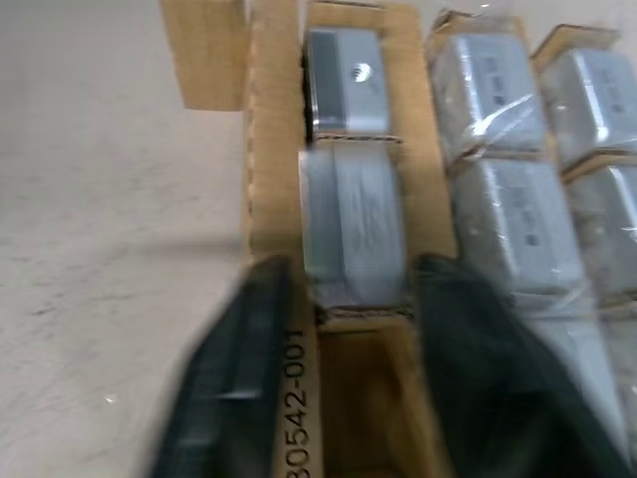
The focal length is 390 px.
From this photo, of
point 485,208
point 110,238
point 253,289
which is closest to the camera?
point 253,289

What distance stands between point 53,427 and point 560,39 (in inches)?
8.40

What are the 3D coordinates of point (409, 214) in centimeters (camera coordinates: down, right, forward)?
(-0.7, 2.8, 11.7)

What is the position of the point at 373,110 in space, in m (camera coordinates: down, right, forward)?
(-0.038, 0.017, 0.118)

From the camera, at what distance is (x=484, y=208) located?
11.2 cm

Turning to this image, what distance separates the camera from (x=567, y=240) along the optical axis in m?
0.110

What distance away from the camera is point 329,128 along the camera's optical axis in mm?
115

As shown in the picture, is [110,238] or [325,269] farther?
[110,238]

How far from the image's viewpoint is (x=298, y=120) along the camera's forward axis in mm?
123

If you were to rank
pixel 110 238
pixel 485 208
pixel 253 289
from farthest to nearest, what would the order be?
pixel 110 238 > pixel 485 208 > pixel 253 289

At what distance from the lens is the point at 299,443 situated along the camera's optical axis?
0.294 ft

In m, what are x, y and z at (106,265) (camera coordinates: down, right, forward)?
(0.010, -0.073, 0.137)

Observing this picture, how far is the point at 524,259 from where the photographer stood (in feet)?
0.346

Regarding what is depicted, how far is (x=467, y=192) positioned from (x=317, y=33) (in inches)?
2.70

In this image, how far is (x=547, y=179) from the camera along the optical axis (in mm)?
115

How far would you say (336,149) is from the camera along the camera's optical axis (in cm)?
10.8

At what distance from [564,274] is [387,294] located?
0.052m

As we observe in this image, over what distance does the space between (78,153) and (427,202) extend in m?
0.129

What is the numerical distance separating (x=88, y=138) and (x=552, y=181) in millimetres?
163

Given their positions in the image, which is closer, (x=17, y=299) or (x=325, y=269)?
(x=325, y=269)

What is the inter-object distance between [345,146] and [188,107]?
79mm

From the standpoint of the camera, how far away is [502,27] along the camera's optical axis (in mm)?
132

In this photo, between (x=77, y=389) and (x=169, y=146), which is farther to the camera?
(x=169, y=146)
